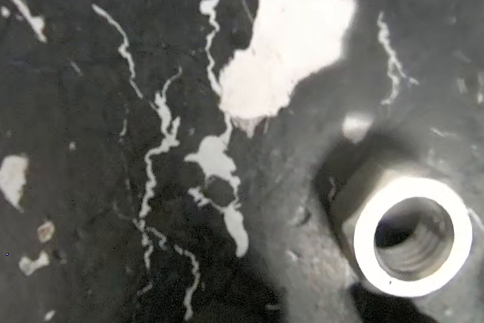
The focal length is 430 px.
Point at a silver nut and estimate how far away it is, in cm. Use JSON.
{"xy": [401, 220], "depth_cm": 9.5}
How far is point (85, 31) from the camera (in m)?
0.087
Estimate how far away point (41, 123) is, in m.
0.090
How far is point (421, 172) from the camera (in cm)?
8.7
